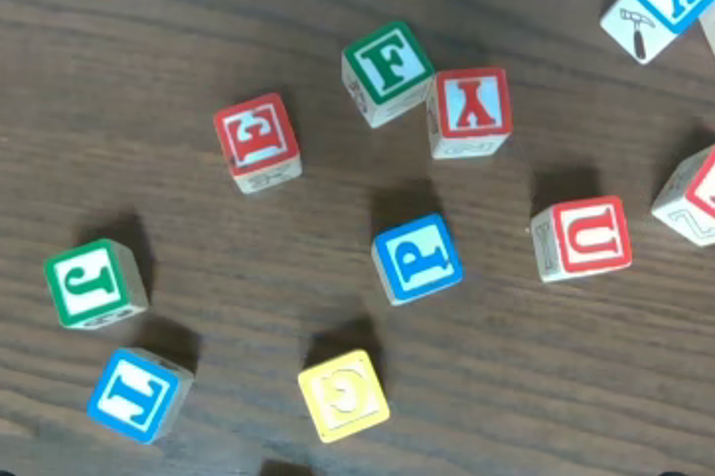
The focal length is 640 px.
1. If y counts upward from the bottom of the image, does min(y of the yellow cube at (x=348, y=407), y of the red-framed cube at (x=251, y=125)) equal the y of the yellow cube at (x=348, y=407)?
yes
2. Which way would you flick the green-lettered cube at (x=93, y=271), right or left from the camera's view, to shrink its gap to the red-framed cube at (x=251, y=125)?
right
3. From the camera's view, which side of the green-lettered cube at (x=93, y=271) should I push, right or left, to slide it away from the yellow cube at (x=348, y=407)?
right
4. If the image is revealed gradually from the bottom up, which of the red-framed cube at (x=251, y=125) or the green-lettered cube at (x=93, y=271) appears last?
the red-framed cube
